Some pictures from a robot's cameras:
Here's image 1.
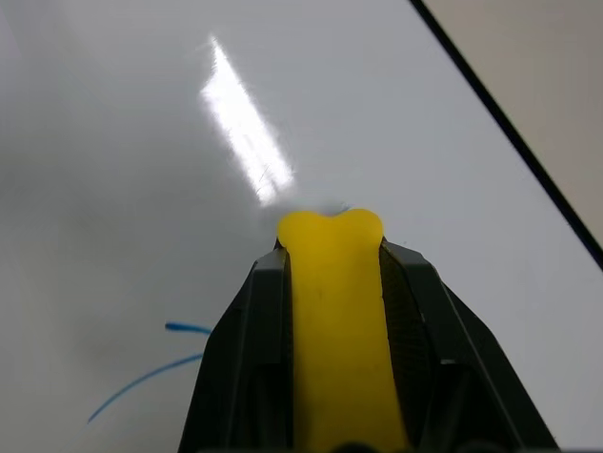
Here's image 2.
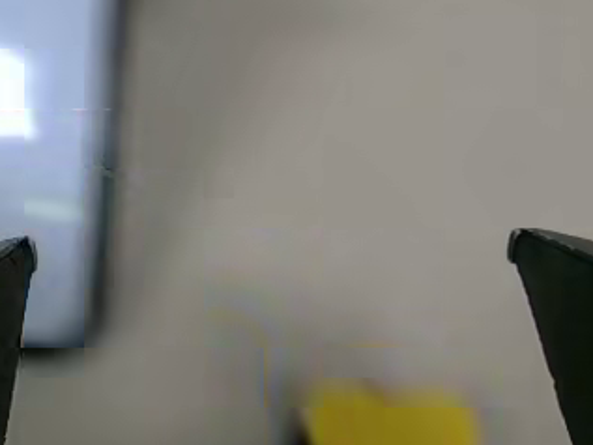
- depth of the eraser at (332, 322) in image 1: 8.5 cm.
